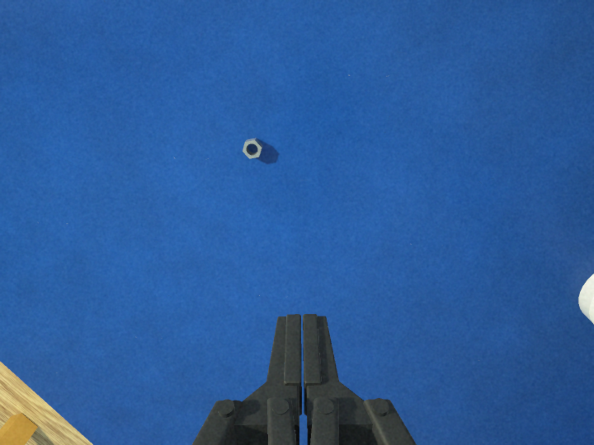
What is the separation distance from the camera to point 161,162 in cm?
34.3

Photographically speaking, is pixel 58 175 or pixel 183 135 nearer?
pixel 183 135

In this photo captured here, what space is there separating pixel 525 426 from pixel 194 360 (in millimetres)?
464

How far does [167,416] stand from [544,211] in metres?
0.557

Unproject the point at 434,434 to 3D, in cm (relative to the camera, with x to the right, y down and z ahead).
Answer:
(19.8, 30.5, 50.5)

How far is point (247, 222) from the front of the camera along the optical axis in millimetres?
367

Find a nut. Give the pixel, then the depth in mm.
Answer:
(248,152), 329 mm

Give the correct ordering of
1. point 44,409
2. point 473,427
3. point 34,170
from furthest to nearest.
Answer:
1. point 44,409
2. point 473,427
3. point 34,170

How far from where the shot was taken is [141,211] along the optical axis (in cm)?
36.9

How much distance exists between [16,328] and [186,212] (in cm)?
30.5

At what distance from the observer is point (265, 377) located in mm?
472

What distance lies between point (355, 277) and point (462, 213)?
0.420 ft

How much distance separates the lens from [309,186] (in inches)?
13.59

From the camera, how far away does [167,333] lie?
446 millimetres

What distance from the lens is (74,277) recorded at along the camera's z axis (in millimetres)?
413

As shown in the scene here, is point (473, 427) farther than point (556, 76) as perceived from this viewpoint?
Yes

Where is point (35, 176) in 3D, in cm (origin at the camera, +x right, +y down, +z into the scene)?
(-26.6, -4.7, 35.8)

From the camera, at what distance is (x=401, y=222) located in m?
0.357
